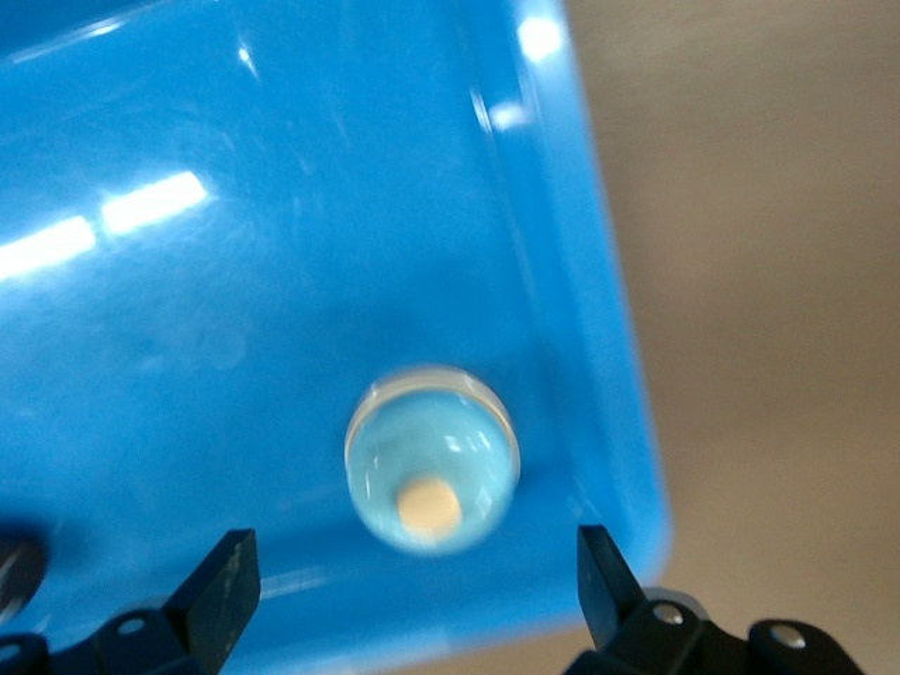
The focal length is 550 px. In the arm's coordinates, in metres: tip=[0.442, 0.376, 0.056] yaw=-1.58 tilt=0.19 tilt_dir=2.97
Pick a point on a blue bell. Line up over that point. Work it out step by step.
Blue bell: pixel (432, 459)
Going straight down, the gripper lands at: (421, 506)
Gap right in the picture ≈ 0.004 m
Gap up in the picture ≈ 0.015 m
Picture right, in the arm's axes = (cos(yaw), sin(yaw)) = (cos(-1.58), sin(-1.58)) = (-0.009, -1.000)
Picture up, in the arm's axes = (-sin(yaw), cos(yaw)) = (1.000, -0.009)
Move = gap right × picture right + gap up × picture up = 0.004 × (-0.009, -1.000) + 0.015 × (1.000, -0.009) = (0.015, -0.004) m
Goal = tip + move = (0.442, 0.376) + (0.015, -0.004) = (0.457, 0.372) m
Distance to move = √(0.015² + (-0.004)²) = 0.016 m
Lined up before the move (within 0.02 m)? 0.016 < 0.02, so yes
